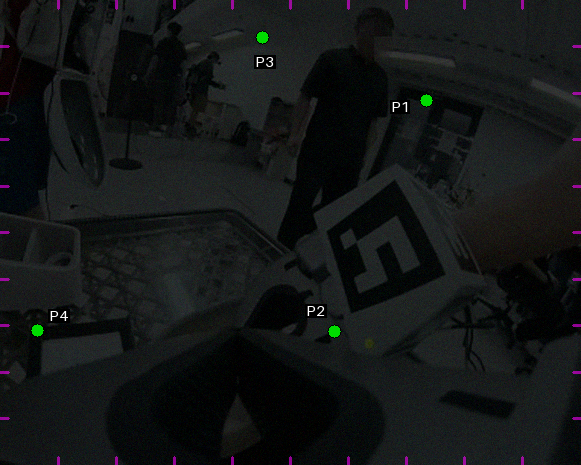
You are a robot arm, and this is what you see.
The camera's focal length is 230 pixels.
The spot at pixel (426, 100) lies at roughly four hundred eleven centimetres from the camera.
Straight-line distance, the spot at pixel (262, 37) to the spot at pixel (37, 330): five hundred centimetres.
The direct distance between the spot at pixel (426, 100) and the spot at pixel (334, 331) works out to five hundred fifty-two centimetres.
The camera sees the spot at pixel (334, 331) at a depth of fifteen centimetres.
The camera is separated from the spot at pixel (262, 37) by three hundred forty-three centimetres.
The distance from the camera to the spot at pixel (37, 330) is thirteen centimetres.
